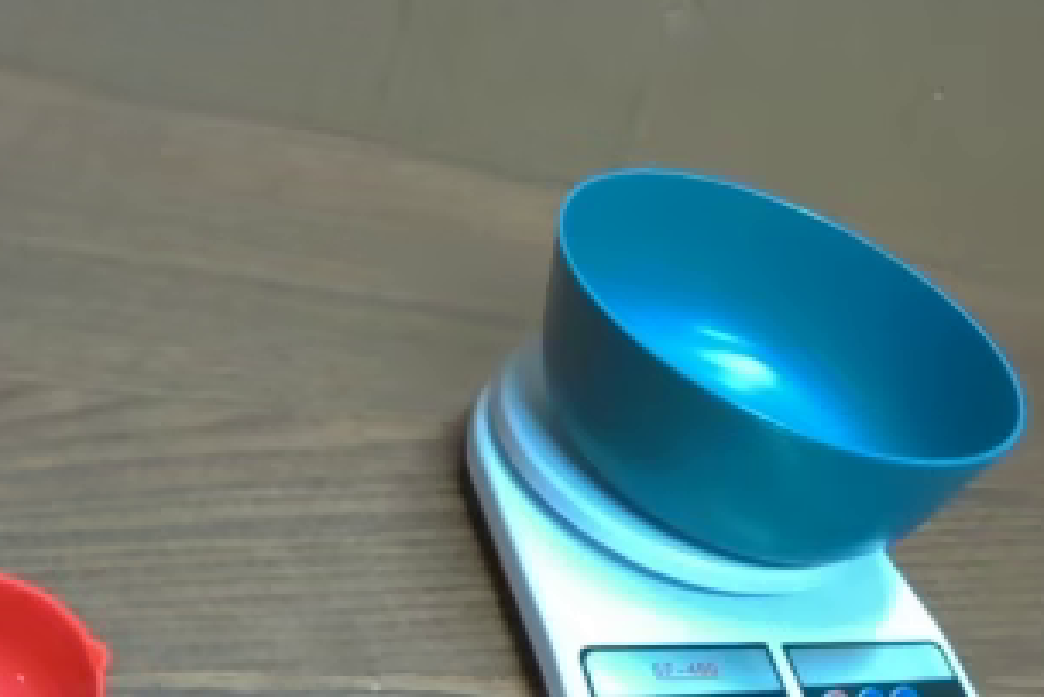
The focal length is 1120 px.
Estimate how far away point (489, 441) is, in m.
0.387
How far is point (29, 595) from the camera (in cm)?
25.4
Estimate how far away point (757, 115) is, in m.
0.677
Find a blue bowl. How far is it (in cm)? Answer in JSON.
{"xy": [733, 307], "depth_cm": 45.0}
